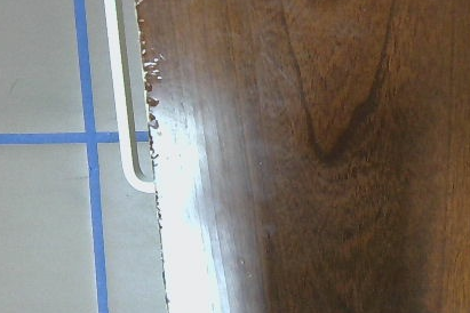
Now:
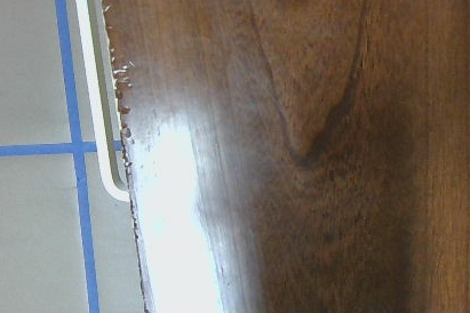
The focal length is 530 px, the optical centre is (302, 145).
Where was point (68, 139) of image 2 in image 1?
[81, 129]
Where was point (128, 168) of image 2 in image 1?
[155, 159]
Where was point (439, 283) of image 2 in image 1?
[455, 281]
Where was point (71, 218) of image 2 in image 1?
[82, 208]
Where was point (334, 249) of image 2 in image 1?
[354, 245]
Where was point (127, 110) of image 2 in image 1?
[156, 102]
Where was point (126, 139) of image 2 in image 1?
[153, 131]
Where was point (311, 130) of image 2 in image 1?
[336, 128]
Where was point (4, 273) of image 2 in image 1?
[13, 260]
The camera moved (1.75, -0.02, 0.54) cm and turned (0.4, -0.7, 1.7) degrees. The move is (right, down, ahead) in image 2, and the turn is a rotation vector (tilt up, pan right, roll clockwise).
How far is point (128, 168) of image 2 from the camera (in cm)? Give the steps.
In image 1: (155, 159)
Lens distortion: small
Without the rotation = (155, 159) rotated by (-0.4, 0.7, -1.7) degrees = (162, 167)
Shift in x = 162 - 128 = 34 px
Pixels from centre = 162 - 302 = -140 px
Depth = (focal length * move right - pixels from centre * move ahead) / shift = (530 * 1.75 - (-140) * 0.54) / 34 = (927.5 - (-75.6)) / 34 = 1003.1 / 34 = 29.5 cm
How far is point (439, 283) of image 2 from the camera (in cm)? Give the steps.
In image 1: (455, 281)
Lens distortion: small
Without the rotation = (455, 281) rotated by (-0.4, 0.7, -1.7) degrees = (466, 281)
Shift in x = 466 - 439 = 27 px
Pixels from centre = 466 - 302 = 164 px
Depth = (focal length * move right - pixels from centre * move ahead) / shift = (530 * 1.75 - 164 * 0.54) / 27 = (927.5 - 88.56) / 27 = 838.94 / 27 = 31.1 cm
